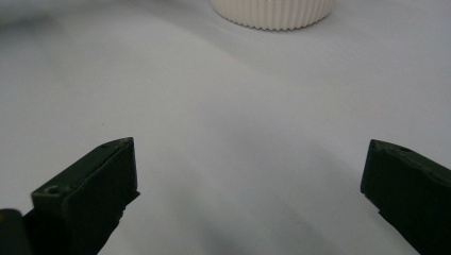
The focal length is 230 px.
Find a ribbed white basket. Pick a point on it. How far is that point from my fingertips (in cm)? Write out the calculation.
Where the fingertips would meet: at (243, 140), depth: about 11.2 cm
Ribbed white basket: at (265, 14), depth: about 22.6 cm
Ahead = object depth - fingertip depth = 22.6 - 11.2 = 11.4 cm
Right of the fingertips: about 3.1 cm
Down from the fingertips: about -11.8 cm
Straight-line distance = sqrt(ahead^2 + right^2 + down^2) = sqrt(11.4^2 + 3.1^2 + (-11.8)^2) = 16.7 cm
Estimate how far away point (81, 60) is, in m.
0.239
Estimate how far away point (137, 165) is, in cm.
15.1
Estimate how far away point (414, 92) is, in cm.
16.9
